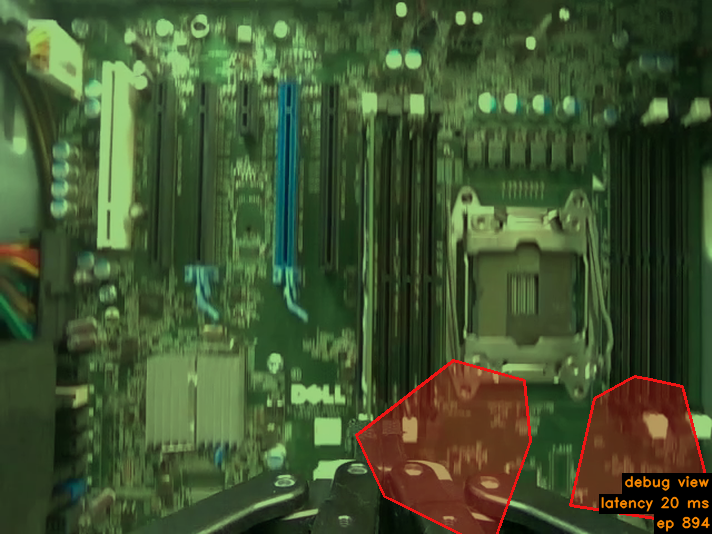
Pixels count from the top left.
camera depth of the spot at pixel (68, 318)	20.5 cm
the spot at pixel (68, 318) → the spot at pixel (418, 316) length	16.6 cm
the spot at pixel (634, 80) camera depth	21.9 cm
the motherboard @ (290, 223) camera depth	20.8 cm
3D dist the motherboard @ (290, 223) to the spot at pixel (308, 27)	10.0 cm
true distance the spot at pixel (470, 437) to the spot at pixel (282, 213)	14.2 cm
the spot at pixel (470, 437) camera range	21.4 cm
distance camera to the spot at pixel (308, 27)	21.8 cm
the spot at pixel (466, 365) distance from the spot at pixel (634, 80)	16.7 cm
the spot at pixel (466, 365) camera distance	21.0 cm
